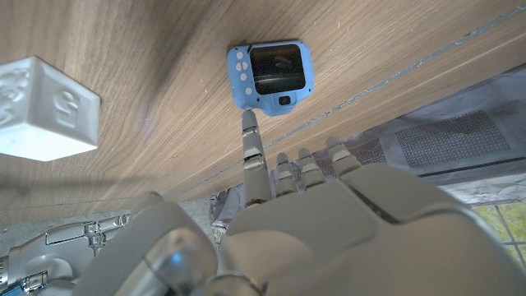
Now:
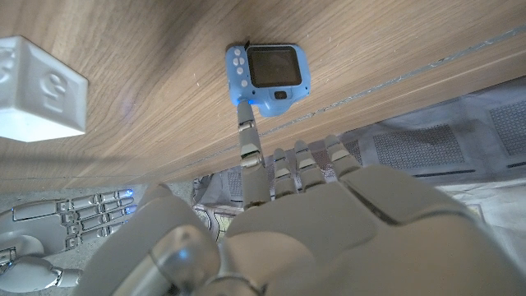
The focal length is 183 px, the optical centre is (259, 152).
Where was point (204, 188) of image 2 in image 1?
[221, 204]
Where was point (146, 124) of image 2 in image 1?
[160, 139]
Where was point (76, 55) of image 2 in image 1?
[87, 71]
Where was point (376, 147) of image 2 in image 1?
[401, 143]
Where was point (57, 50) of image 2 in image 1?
[69, 68]
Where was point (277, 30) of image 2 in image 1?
[281, 21]
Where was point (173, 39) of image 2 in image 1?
[177, 43]
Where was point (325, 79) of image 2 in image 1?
[338, 72]
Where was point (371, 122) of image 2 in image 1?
[391, 118]
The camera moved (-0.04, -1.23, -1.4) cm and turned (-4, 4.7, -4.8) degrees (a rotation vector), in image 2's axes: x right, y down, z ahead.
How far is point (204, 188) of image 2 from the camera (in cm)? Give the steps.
In image 1: (221, 204)
Lens distortion: small
With the camera's turn undone = (221, 204) rotated by (4, -4.7, 4.8) degrees = (202, 187)
Shift in x = 202 - 204 = -2 px, too small to triangulate
Estimated depth ~ 99.2 cm
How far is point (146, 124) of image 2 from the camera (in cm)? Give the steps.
In image 1: (160, 139)
Lens distortion: small
With the camera's turn undone = (160, 139) rotated by (4, -4.7, 4.8) degrees = (141, 116)
Shift in y = 116 - 124 = -8 px, too small to triangulate
Estimated depth ~ 29.8 cm
